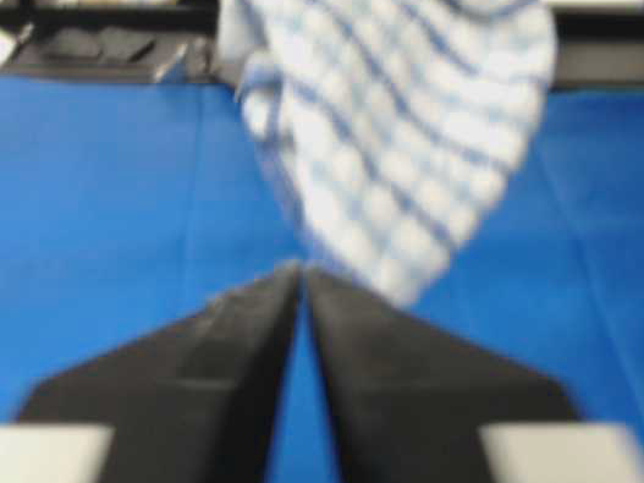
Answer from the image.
Prompt: Give the pixel coordinates of the towel.
Response: (398, 106)

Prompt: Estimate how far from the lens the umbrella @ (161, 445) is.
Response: no umbrella in this image

Prompt: is point (636, 438) closer than 30 centimetres to the camera
Write 1 for yes and 0 for no.
Response: 0

Prompt: Taking 30 centimetres as the threshold, is point (519, 232) beyond it from the camera? Write 1 for yes and 0 for no.
Response: 1

